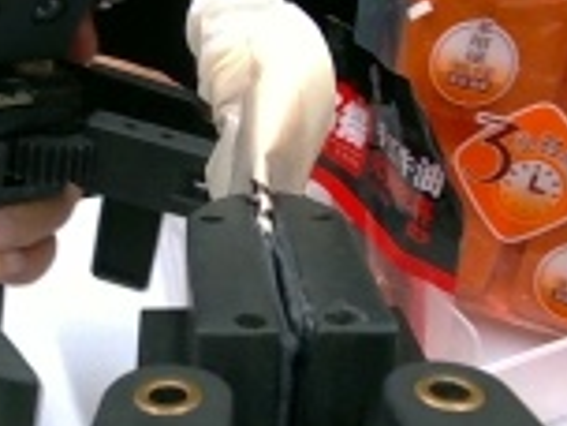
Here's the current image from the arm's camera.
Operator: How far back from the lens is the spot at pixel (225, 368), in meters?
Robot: 0.079 meters, roughly.
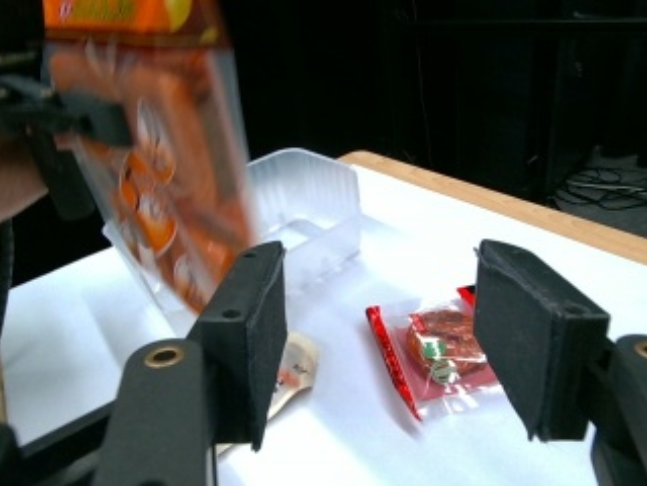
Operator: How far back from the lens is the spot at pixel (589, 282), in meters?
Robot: 0.382 meters, roughly.
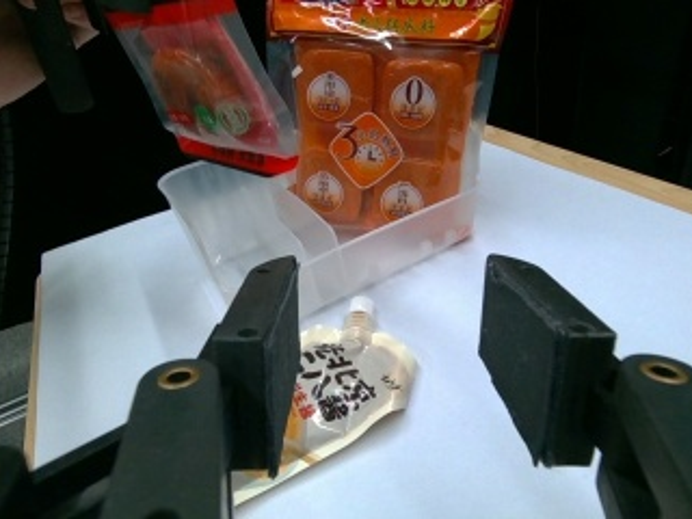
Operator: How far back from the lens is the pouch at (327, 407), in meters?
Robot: 0.262 meters, roughly.
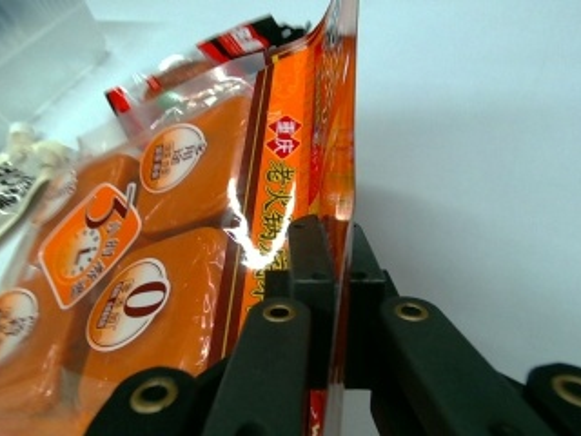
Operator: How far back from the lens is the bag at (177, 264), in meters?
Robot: 0.159 meters, roughly.
